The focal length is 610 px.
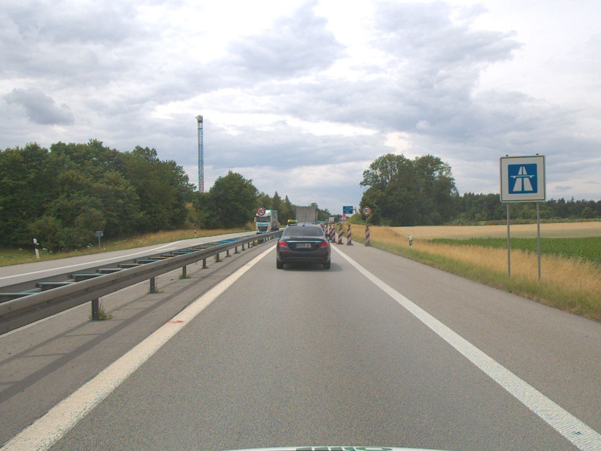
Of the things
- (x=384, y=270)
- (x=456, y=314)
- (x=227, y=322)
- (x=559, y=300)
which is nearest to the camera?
(x=227, y=322)

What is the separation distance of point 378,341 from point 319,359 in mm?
1304

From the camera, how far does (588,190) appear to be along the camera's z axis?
16.8 metres

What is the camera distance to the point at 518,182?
1725 cm

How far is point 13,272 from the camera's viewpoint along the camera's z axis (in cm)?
2129

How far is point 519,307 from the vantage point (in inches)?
433

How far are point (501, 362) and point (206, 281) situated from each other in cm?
1035

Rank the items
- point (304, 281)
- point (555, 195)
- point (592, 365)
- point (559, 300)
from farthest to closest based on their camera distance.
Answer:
point (555, 195), point (304, 281), point (559, 300), point (592, 365)

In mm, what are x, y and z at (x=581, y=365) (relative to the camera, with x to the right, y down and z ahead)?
(3049, 1443, 6532)

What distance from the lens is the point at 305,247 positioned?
18888 mm

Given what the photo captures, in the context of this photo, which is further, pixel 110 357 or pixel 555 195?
pixel 555 195

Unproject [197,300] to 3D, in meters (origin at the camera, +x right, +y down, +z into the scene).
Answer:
(-2.00, 1.37, 11.78)

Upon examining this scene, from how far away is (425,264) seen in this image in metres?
22.1

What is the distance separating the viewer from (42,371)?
631 cm

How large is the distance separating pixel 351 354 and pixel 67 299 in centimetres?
366

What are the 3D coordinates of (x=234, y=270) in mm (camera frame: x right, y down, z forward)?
(-2075, 1357, 19166)

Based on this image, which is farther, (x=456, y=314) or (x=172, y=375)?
(x=456, y=314)

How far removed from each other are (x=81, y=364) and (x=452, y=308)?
21.6ft

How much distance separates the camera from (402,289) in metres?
14.0

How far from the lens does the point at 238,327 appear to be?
8.67 m

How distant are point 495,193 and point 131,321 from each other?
11.7m

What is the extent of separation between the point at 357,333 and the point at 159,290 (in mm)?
7036
